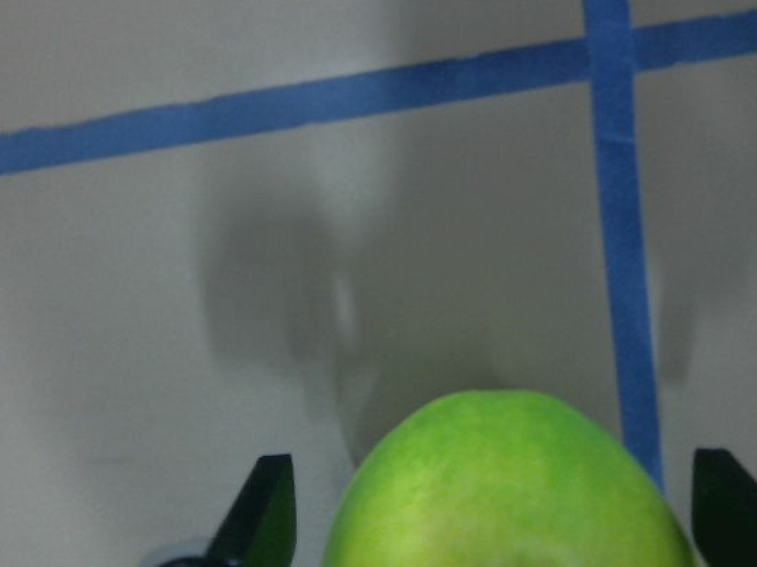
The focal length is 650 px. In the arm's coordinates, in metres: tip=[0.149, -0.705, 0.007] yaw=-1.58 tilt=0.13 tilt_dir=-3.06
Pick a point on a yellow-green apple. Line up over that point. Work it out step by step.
Yellow-green apple: at (507, 491)
Spot straight below the gripper: (483, 425)
Offset right in the image ≈ 0.002 m
Offset up in the image ≈ 0.014 m (measured parallel to the ground, though from here the point appears below the landing spot)
Image right, in the arm's axes = (cos(yaw), sin(yaw)) = (cos(-1.58), sin(-1.58)) = (-0.009, -1.000)
Image up, in the arm's axes = (-sin(yaw), cos(yaw)) = (1.000, -0.009)
Move = offset right × image right + offset up × image up = 0.002 × (-0.009, -1.000) + 0.014 × (1.000, -0.009) = (0.014, -0.002) m
Target = tip + move = (0.149, -0.705) + (0.014, -0.002) = (0.163, -0.707) m
Length of the move = √(0.014² + (-0.002)²) = 0.014 m
Already lined up (within 0.02 m)? 0.014 < 0.02, so yes
